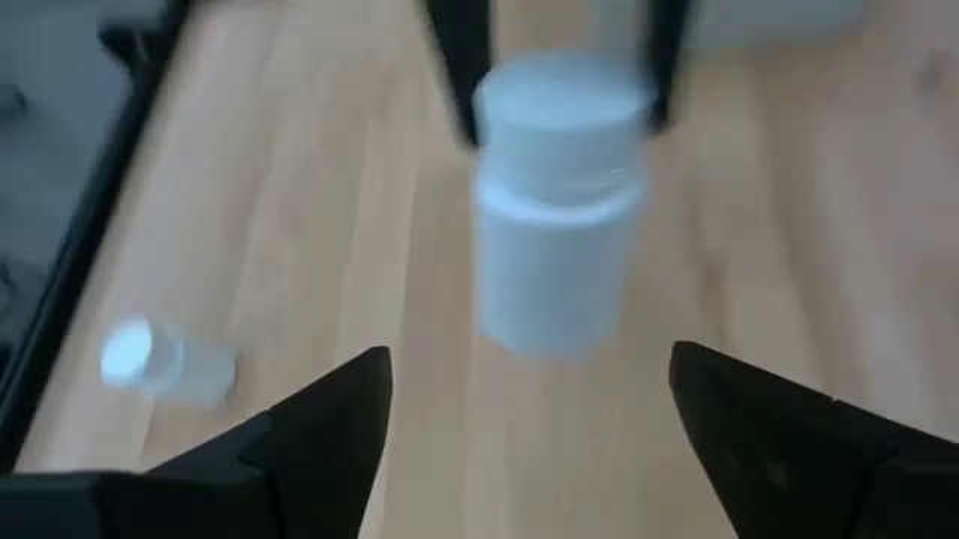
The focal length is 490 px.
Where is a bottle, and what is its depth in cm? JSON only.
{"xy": [564, 98], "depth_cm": 9.0}
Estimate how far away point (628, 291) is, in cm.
28.4
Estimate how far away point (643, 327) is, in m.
0.274
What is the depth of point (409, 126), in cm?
37.7
